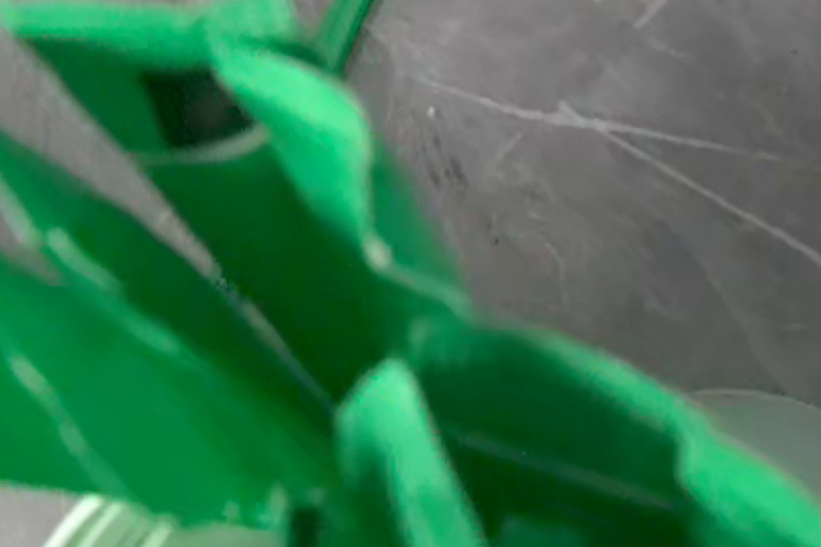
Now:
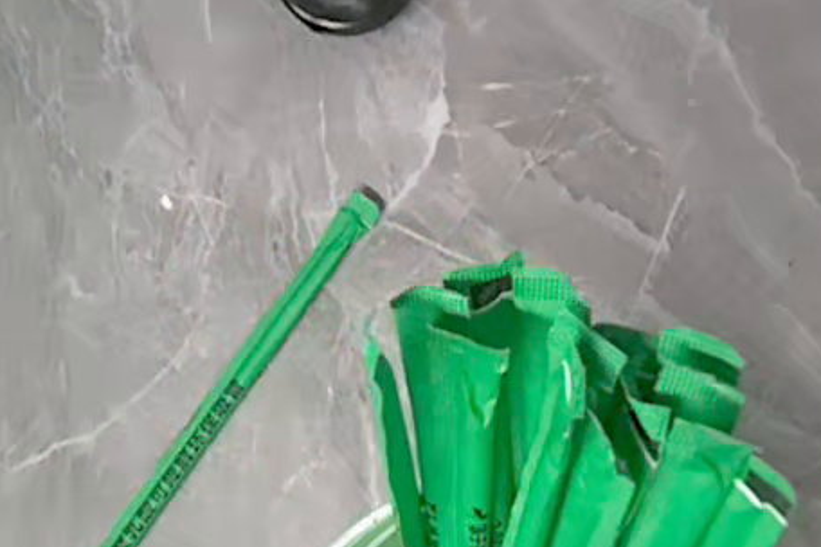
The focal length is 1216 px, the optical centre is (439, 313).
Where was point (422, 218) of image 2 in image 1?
out of view
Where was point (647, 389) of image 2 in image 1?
moved
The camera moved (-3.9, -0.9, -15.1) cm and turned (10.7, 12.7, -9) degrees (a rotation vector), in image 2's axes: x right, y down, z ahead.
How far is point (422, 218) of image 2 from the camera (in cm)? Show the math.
Same point in image 1: out of view, so can't triangulate
Estimated depth ≈ 45.8 cm
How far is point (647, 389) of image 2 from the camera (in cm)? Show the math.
Same point in image 1: it moved, so can't triangulate
Estimated depth ≈ 21.1 cm
